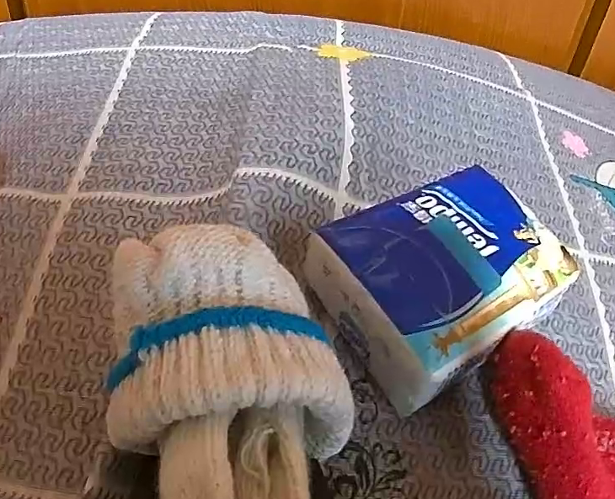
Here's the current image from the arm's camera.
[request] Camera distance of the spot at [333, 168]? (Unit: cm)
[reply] 18.9 cm
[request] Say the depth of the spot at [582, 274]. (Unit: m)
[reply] 0.181 m
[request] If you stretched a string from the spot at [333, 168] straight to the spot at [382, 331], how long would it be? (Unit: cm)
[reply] 8.0 cm
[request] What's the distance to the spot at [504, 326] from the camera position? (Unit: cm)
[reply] 12.9 cm
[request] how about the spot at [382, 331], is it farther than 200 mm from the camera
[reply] no
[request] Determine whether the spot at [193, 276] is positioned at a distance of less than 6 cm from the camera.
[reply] no
